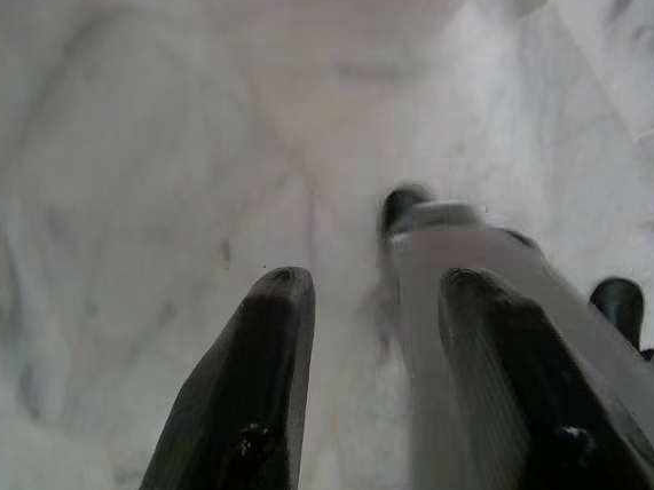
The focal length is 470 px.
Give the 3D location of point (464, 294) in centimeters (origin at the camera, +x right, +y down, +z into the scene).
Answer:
(2.6, 0.9, 8.7)

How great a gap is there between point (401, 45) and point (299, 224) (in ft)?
0.938

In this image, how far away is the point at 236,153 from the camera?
2.179 feet

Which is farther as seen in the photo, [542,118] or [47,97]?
[47,97]

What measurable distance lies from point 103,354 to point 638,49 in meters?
0.874

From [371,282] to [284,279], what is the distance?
1.862 ft

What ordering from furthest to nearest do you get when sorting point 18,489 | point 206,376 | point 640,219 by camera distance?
point 18,489 > point 640,219 > point 206,376

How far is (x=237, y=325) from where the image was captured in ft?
0.242

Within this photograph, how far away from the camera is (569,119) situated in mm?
614

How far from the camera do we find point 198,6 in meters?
0.679

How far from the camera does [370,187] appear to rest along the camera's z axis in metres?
0.648

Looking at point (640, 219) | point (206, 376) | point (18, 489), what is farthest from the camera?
point (18, 489)

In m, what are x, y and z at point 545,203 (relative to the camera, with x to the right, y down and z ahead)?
(0.301, -0.058, 0.625)

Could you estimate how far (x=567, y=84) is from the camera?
61.2 centimetres

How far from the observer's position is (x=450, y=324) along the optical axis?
95 millimetres

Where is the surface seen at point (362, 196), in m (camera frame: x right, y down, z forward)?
(0.050, -0.069, 0.649)

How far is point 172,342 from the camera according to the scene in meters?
0.690

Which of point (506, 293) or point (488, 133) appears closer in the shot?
point (506, 293)

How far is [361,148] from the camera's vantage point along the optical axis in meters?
0.645

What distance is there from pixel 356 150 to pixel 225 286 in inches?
10.69

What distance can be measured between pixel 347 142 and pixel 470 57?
0.202 meters

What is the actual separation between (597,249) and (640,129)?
17.0cm

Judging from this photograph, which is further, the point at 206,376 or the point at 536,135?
the point at 536,135
